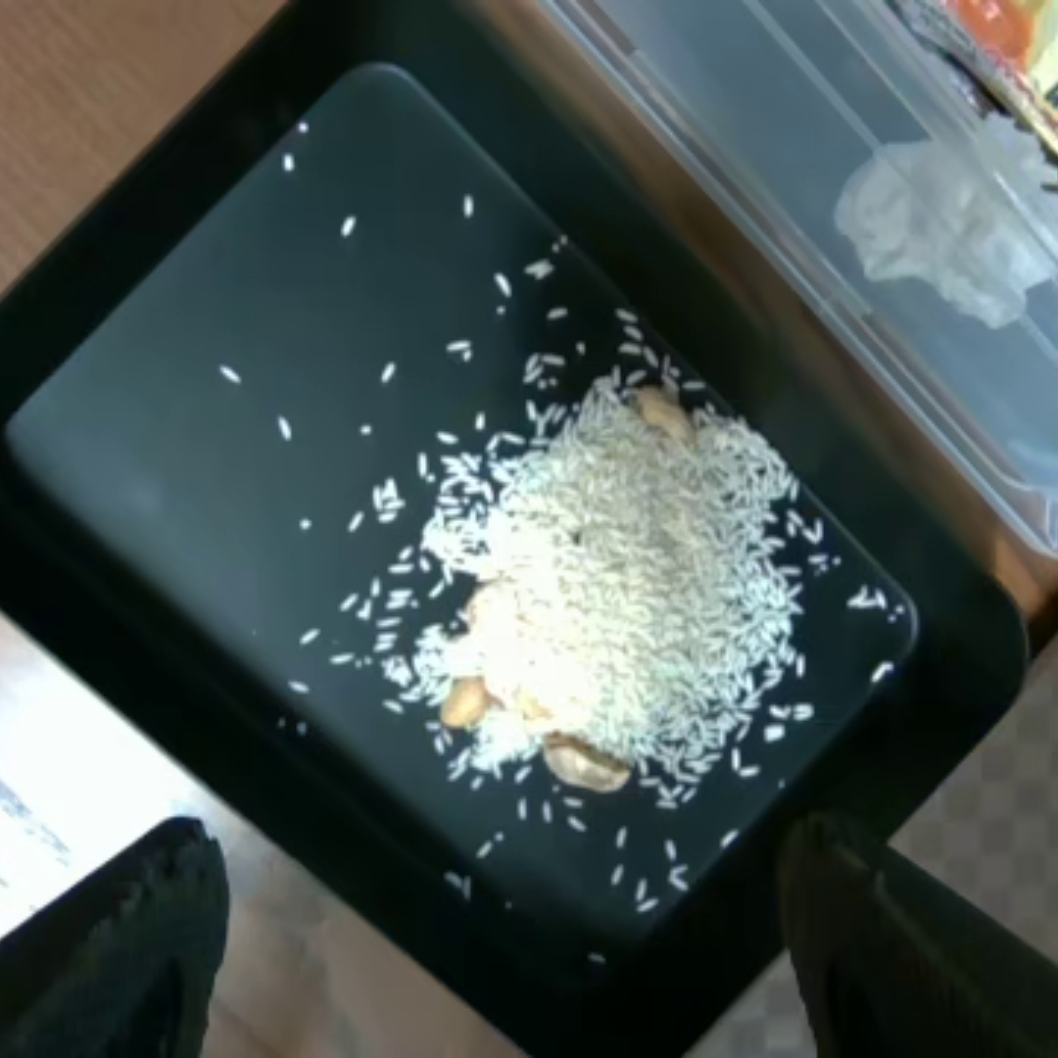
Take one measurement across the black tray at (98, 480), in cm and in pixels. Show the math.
Physical span ≈ 20.0 cm
Edges: (225, 797), (715, 286)
Span in the image = √((715 − 225)² + (797 − 286)²) = 708 px
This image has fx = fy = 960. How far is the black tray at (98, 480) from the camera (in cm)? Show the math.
Depth = focal length × physical span ÷ span in the image = 960 × 20.0 ÷ 708 = 27.1 cm
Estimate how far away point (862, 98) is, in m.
0.214
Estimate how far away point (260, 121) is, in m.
0.262
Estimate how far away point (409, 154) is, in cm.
27.4
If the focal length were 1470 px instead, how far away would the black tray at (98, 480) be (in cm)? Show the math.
Depth = focal length × physical span ÷ span in the image = 1470 × 20.0 ÷ 708 = 41.5 cm
